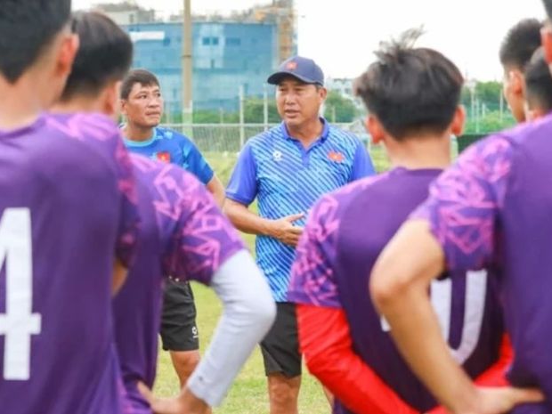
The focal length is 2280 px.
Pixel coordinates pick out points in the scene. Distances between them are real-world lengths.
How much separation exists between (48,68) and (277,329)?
7.88m

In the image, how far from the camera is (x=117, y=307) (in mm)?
5759

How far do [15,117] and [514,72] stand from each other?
2590 millimetres

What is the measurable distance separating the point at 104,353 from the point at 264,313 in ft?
2.22

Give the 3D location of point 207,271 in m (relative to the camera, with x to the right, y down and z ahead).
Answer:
(-0.18, 0.16, 5.86)

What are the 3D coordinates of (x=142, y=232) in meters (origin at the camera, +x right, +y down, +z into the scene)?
(-0.34, 0.06, 5.72)

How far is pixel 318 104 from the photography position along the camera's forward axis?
13.7 metres

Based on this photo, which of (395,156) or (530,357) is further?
(395,156)

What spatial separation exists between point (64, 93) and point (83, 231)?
34.0 inches

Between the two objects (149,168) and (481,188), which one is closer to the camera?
(481,188)

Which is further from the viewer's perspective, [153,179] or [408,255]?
[153,179]

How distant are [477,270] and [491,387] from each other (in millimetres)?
514

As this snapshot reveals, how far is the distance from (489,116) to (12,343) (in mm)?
61323

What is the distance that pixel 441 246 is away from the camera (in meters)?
5.04

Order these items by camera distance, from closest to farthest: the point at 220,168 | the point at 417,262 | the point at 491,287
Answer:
the point at 417,262, the point at 491,287, the point at 220,168

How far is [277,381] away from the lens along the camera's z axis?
13.2 metres

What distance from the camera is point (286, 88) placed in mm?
13797

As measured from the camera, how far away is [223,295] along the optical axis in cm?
587

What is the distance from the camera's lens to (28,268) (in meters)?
5.09

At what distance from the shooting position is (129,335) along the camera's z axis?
583 centimetres

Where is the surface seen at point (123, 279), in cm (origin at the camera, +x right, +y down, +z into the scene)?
(-37, 18, 560)

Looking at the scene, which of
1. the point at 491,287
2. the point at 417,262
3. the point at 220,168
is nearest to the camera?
the point at 417,262

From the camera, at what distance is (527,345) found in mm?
5117
